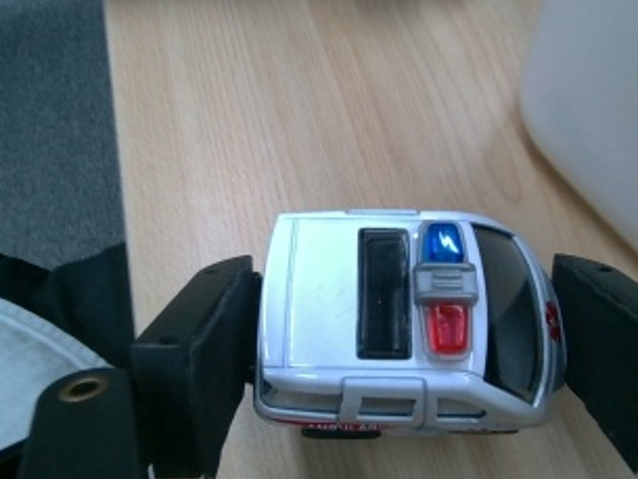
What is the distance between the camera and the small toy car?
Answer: About 79 mm
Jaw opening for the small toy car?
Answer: About 56 mm
